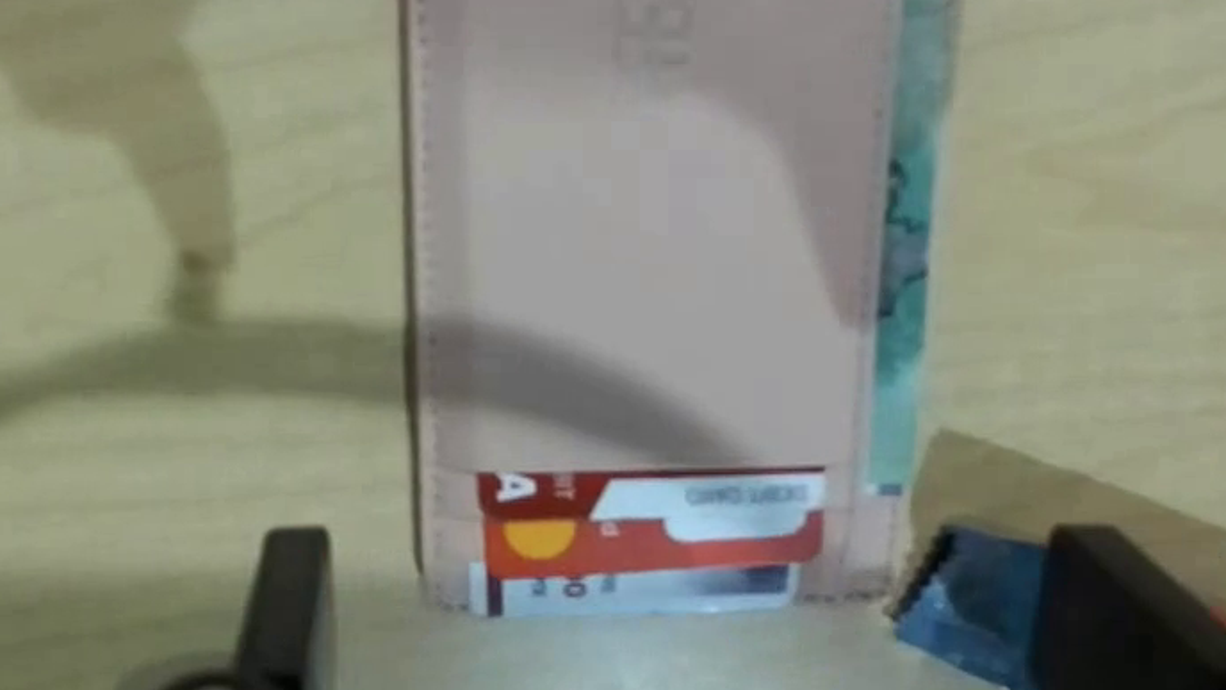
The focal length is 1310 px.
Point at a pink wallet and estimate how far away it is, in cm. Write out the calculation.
Pixel: (658, 63)
Edges: (410, 255), (927, 244)
Apparent size = sqrt((927 - 410)**2 + (255 - 244)**2) = 517 px
True size ~ 7.7 cm
Distance from the camera = focal length * true size / apparent size = 1310 * 7.7 / 517 = 19.5 cm
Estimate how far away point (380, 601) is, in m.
0.221
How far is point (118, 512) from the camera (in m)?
0.213
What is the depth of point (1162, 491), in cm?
22.2
